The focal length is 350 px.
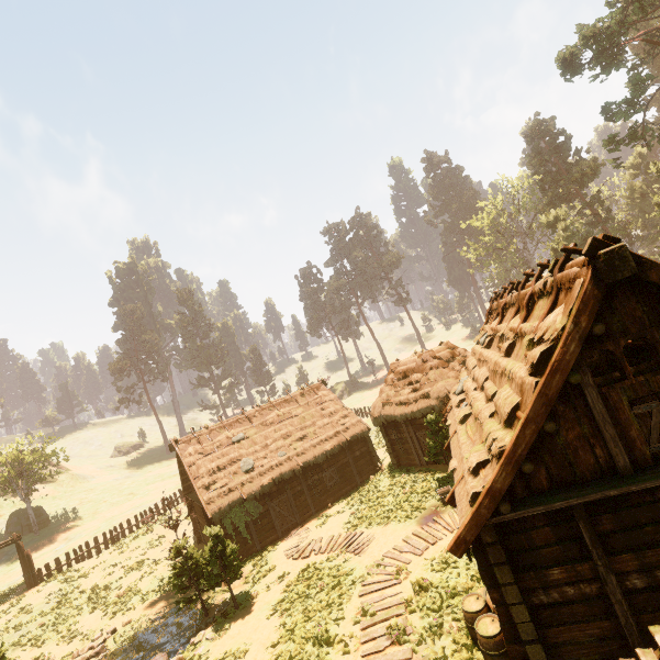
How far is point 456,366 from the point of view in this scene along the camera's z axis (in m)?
21.4

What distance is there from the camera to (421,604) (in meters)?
10.5

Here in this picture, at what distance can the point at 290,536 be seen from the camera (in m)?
21.3

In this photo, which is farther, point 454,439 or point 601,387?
point 454,439

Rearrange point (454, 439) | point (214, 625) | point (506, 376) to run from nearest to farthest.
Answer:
point (506, 376) → point (454, 439) → point (214, 625)

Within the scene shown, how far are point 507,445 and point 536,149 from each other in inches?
1981

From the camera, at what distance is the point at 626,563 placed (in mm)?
6315

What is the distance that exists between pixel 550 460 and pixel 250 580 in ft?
58.0

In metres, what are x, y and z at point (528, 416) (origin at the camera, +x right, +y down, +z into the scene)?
(3.80, 1.65, 6.61)

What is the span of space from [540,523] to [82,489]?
205 feet

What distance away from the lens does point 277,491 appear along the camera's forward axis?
891 inches

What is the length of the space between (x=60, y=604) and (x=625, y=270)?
32.8m

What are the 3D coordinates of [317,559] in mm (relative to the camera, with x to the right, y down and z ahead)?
(-553, 10961, 16817)

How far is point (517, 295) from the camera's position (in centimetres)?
1117

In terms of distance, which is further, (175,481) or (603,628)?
(175,481)

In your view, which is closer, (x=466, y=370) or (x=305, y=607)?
(x=305, y=607)

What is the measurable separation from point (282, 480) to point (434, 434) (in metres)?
10.8

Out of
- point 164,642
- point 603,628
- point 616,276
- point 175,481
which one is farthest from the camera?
point 175,481

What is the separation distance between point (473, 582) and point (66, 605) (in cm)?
2556

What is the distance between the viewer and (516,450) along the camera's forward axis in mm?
6674

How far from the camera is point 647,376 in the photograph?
21.2 feet

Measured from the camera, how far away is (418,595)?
433 inches

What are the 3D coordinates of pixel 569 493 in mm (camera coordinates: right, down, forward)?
(4612, 3147, 6650)
